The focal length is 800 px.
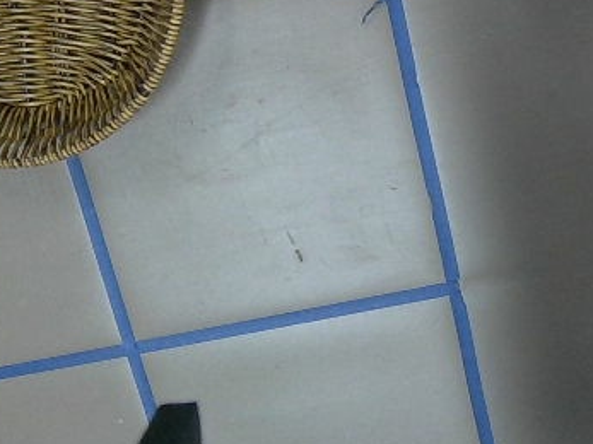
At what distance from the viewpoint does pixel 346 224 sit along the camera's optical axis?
54.9 centimetres

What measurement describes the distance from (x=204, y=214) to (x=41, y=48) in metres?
0.153

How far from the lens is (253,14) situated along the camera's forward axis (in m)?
0.513

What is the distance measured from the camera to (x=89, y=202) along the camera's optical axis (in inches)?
22.51

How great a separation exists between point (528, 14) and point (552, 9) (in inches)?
0.60

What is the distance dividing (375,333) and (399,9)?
226mm

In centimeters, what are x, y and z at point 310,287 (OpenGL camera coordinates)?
(1.0, -4.6, -56.7)

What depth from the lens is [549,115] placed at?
0.503 m

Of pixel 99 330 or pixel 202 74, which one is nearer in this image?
pixel 202 74

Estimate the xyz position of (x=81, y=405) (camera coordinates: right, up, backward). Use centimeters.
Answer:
(-15.9, -13.6, -62.4)

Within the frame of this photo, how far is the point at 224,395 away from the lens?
1.978 feet

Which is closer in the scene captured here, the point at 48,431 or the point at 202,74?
the point at 202,74

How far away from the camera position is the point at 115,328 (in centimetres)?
60.0

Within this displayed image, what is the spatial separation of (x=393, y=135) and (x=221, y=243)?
14.3 centimetres

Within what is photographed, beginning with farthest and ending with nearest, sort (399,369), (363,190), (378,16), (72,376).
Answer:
(72,376) > (399,369) > (363,190) > (378,16)

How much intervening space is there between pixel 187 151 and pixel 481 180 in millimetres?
199

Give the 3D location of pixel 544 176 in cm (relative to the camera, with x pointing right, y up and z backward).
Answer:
(16.4, 3.0, -51.6)

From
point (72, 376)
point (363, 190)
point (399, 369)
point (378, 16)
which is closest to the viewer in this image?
point (378, 16)

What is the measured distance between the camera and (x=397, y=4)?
497mm

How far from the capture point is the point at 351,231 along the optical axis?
549mm

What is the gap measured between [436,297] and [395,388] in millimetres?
76

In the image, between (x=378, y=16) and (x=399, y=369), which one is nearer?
(x=378, y=16)

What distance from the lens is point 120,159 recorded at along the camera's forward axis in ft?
1.833
